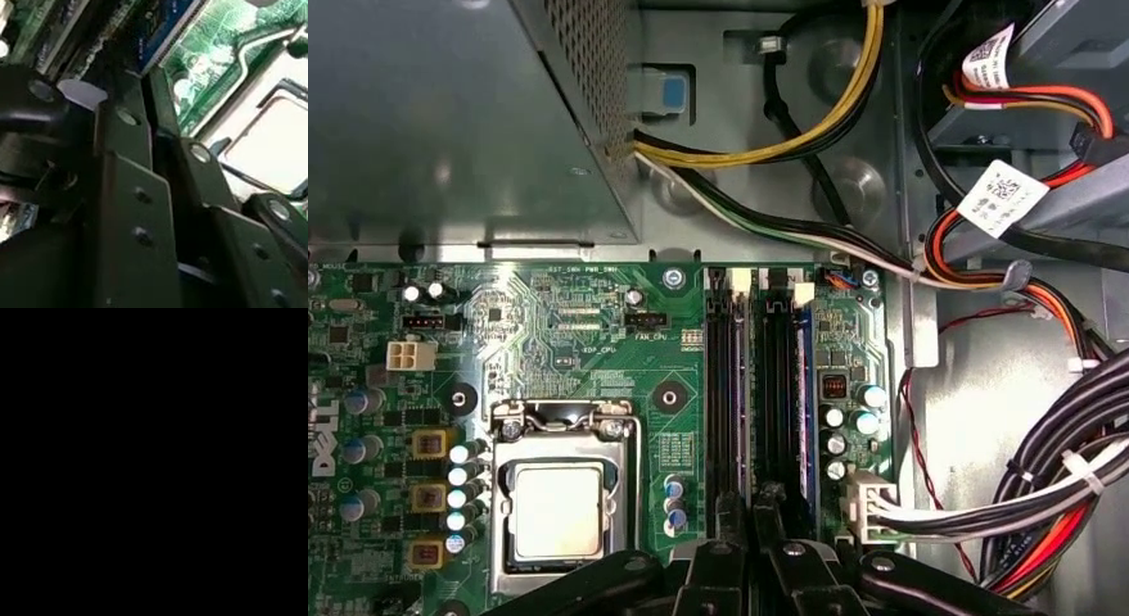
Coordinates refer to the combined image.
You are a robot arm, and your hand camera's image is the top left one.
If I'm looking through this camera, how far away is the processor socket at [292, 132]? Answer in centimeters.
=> 18.7 centimeters
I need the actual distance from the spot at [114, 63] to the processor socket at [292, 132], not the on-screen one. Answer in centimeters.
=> 6.6 centimeters
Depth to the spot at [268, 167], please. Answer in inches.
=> 7.7 inches
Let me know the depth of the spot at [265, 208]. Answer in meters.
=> 0.128 meters
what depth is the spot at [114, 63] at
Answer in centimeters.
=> 15.4 centimeters
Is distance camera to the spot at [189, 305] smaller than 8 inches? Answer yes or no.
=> yes
